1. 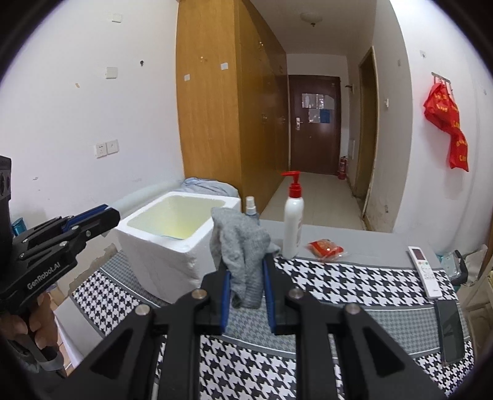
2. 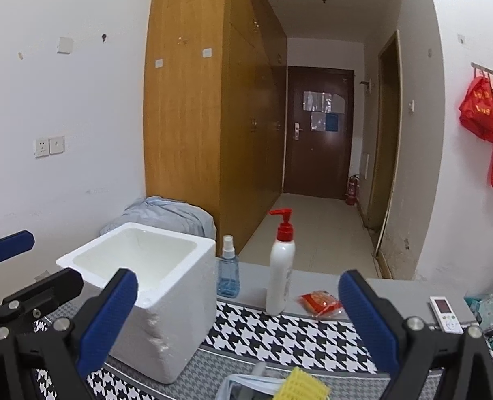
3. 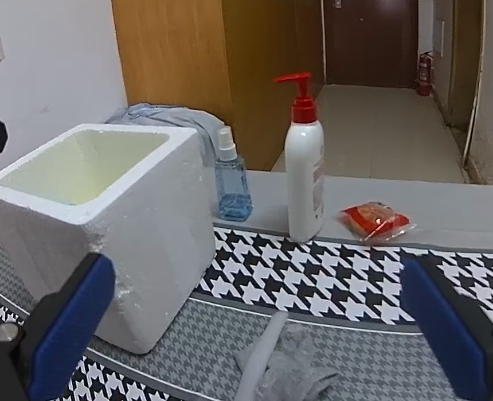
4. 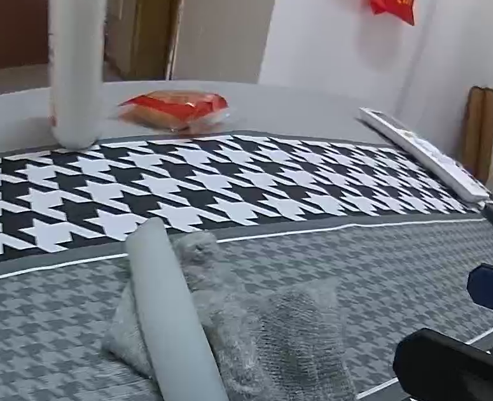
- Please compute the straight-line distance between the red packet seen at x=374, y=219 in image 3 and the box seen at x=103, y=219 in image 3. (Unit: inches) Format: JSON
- {"estimate_in": 12}
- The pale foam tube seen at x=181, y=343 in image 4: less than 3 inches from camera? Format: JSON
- {"estimate": false}
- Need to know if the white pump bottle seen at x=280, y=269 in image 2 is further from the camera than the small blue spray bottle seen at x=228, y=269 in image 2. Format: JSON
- {"estimate": false}
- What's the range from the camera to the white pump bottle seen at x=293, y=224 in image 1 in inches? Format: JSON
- {"estimate_in": 15}
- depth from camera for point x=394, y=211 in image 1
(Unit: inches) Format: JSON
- {"estimate_in": 44}
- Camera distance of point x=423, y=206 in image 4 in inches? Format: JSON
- {"estimate_in": 13}
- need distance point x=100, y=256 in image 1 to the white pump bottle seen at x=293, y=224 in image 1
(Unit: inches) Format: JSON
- {"estimate_in": 49}
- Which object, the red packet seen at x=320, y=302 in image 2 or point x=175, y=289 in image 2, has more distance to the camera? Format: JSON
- {"estimate": "red packet seen at x=320, y=302 in image 2"}
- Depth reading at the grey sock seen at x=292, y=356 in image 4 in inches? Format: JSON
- {"estimate_in": 5}
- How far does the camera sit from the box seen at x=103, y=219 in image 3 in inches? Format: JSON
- {"estimate_in": 9}
